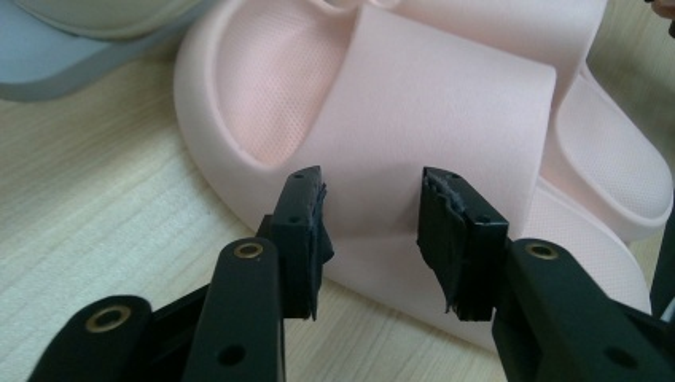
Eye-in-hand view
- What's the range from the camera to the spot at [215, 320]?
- About 2.2 in.
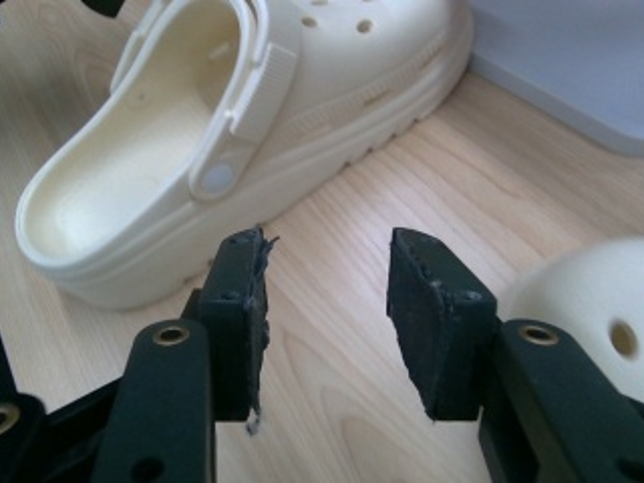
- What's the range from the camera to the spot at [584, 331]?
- About 4.9 in.
